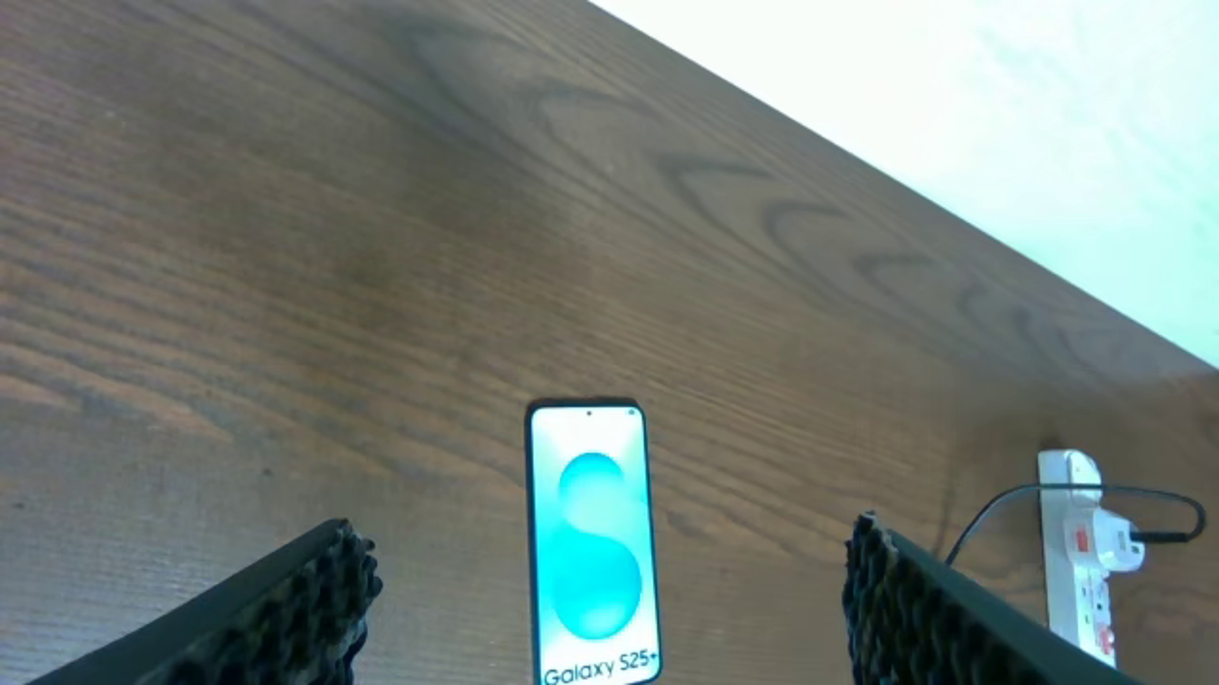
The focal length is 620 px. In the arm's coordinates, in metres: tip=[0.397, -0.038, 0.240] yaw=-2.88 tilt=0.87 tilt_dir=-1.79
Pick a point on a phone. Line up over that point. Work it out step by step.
Phone: pixel (585, 434)
Where the gripper would land: (369, 535)
Gap right in the image ≈ 0.110 m
Gap up in the image ≈ 0.056 m
Image right, in the arm's axes = (cos(yaw), sin(yaw)) = (cos(-2.88), sin(-2.88)) = (-0.966, -0.259)
Image up, in the arm's axes = (-sin(yaw), cos(yaw)) = (0.259, -0.966)
Move = gap right * image right + gap up * image up = 0.110 * (-0.966, -0.259) + 0.056 * (0.259, -0.966) = (-0.092, -0.083) m
Goal = tip + move = (0.397, -0.038) + (-0.092, -0.083) = (0.305, -0.121) m
Distance to move = sqrt((-0.092)^2 + (-0.083)^2) = 0.124 m
Lined up before moving (within 0.02 m)? 0.124 >= 0.02, so no
